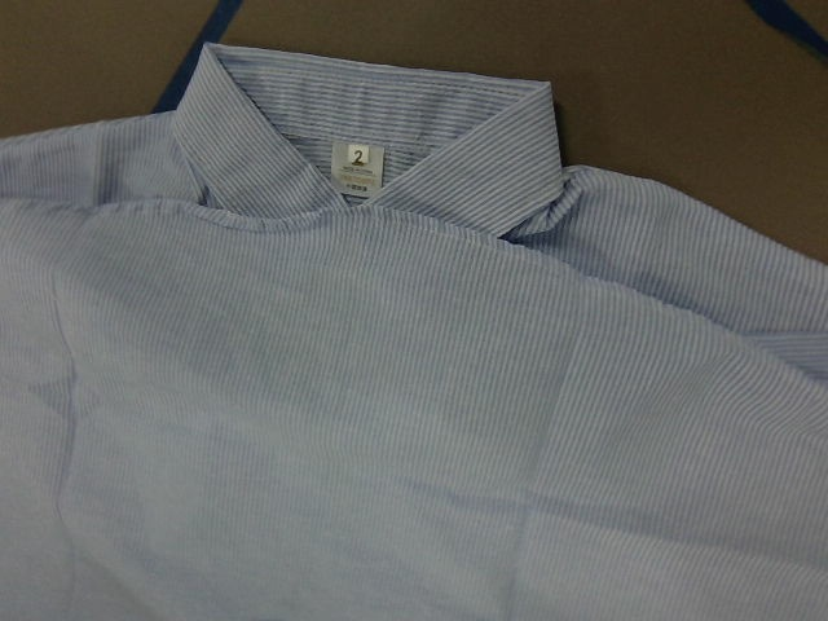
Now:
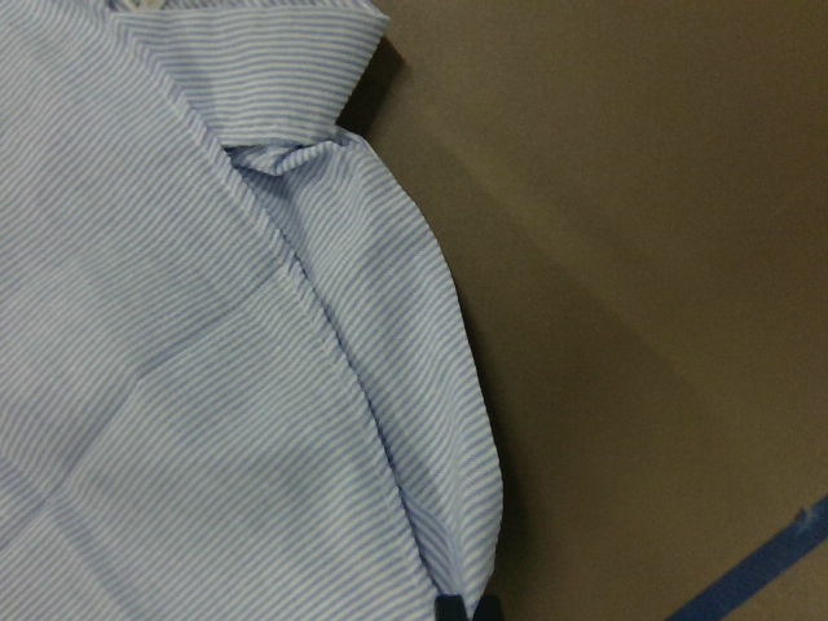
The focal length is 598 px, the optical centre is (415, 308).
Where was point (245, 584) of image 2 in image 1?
out of view
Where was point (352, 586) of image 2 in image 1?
out of view
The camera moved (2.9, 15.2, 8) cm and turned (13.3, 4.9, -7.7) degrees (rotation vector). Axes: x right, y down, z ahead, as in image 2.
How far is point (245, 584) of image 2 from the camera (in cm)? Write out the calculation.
Match in image 1: out of view, so can't triangulate
Estimated depth ≈ 18.9 cm
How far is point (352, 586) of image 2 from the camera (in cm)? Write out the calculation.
Match in image 1: out of view, so can't triangulate
Estimated depth ≈ 17.6 cm
